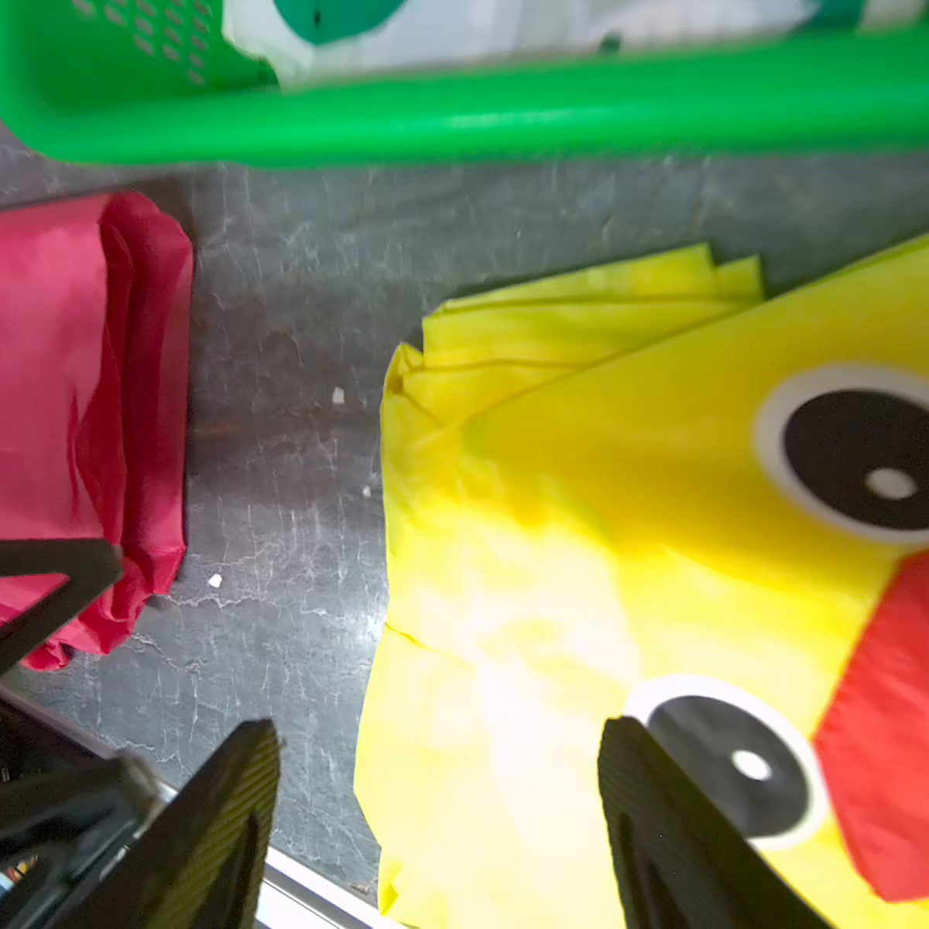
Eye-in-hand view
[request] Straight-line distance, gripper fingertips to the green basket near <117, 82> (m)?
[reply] 0.256
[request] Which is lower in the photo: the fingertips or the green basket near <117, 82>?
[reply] the fingertips
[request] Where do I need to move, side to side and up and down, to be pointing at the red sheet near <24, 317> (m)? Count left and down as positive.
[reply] (+0.207, -0.031)
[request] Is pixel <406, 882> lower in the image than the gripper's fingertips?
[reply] yes
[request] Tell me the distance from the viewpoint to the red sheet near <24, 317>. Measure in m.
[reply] 0.262
